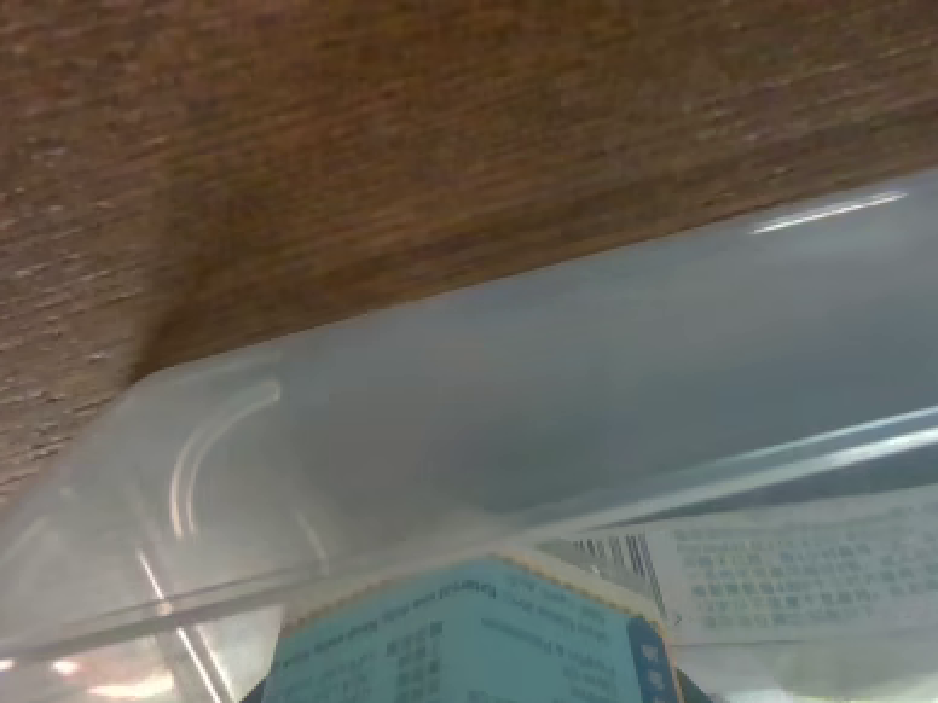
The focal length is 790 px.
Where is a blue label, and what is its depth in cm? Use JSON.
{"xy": [470, 663], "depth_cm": 6.6}
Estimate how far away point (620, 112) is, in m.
0.101
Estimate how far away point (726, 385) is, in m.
0.117
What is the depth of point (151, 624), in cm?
12.1
